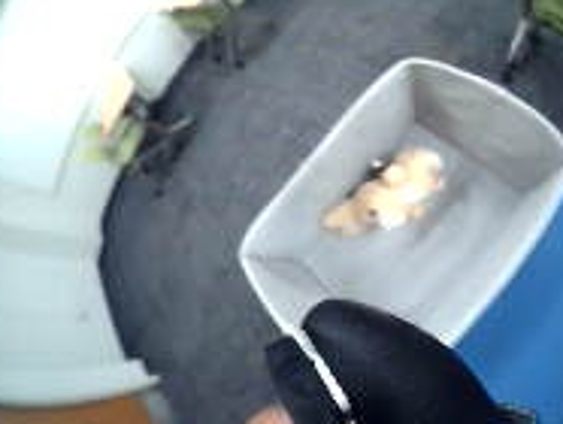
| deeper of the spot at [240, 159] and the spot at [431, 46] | The spot at [240, 159] |
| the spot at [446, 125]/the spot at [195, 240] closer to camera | The spot at [446, 125] |
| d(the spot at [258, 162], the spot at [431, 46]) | 1.39 meters |
